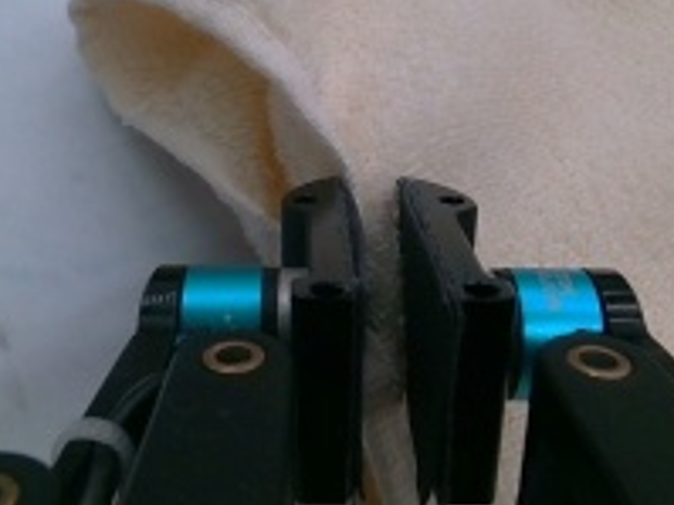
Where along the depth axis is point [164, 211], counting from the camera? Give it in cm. Around 12.8 cm.
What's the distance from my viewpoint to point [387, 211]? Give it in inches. Approximately 4.6 in.
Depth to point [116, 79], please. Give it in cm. Somewhere near 11.8 cm.
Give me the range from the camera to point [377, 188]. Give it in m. It's roughly 0.119 m from the lens.
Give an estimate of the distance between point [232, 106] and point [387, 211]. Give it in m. ~0.030 m
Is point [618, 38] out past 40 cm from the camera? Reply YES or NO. NO.
